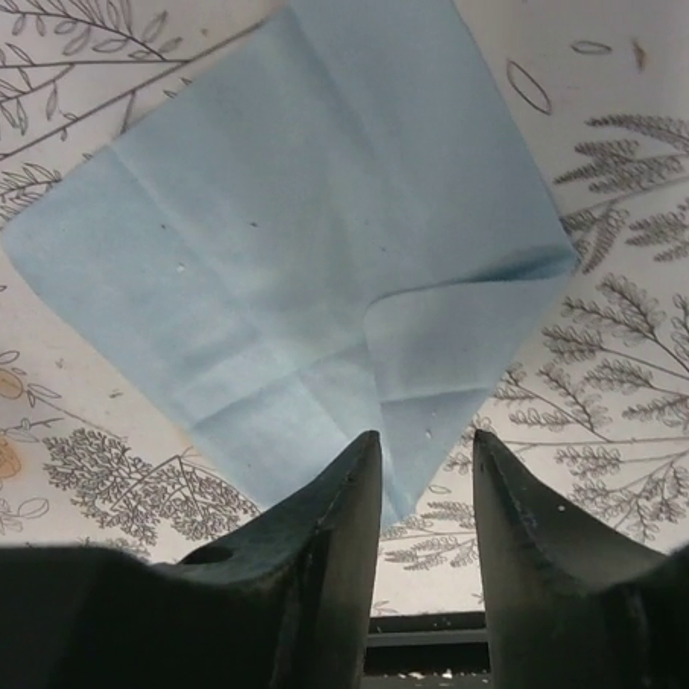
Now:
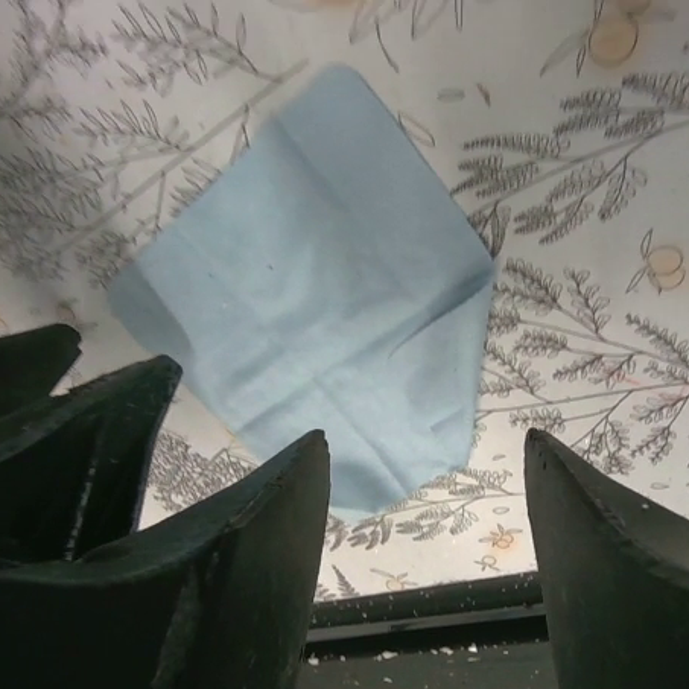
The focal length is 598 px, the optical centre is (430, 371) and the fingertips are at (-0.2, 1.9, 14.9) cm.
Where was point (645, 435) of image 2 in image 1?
out of view
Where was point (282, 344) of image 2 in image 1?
[257, 326]
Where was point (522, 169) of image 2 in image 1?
[659, 164]
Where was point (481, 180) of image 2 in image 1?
[601, 170]
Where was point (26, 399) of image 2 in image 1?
out of view
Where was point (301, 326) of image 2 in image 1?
[288, 306]
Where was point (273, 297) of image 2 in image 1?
[252, 265]
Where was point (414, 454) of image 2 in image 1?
[412, 472]
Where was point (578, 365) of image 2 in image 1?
[657, 405]
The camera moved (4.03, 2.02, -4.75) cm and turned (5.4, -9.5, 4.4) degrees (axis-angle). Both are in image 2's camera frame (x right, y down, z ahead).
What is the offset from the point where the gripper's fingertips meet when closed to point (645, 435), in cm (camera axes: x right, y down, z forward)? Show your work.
Same point in image 1: out of view, so can't triangulate
Estimated depth ≈ 20.4 cm
Right of the camera = (x - centre x) × depth / focal length = (645 - 430) × 20.4 / 598 = 7.3 cm
Down from the camera = (y - centre y) × depth / focal length = (435 - 371) × 20.4 / 598 = 2.2 cm
From the fingertips = (right, down, depth) - fingertips = (7.3, 2.2, 20.4) - (-0.2, 1.9, 14.9) = (7.5, 0.3, 5.5) cm
Between the fingers? no
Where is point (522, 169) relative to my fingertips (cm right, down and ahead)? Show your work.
Same point in image 1: (659, 164)
Lens distortion: small
Without the rotation = (659, 164) rotated by (-5.4, 9.5, -4.4) degrees = (756, 190)
Shift in x = 756 - 522 = 234 px
Pixels from centre = 756 - 430 = 326 px
Depth = (focal length × move right - pixels from centre × move ahead) / shift = (598 × 4.03 - 326 × (-4.75)) / 234 = (2409.94 - (-1548.5)) / 234 = 3958.44 / 234 = 16.9 cm
Right of the camera = (x - centre x) × depth / focal length = (522 - 430) × 16.9 / 598 = 2.6 cm
Down from the camera = (y - centre y) × depth / focal length = (169 - 371) × 16.9 / 598 = -5.7 cm
From the fingertips = (right, down, depth) - fingertips = (2.6, -5.7, 16.9) - (-0.2, 1.9, 14.9) = (2.8, -7.6, 2.0) cm
Between the fingers? no
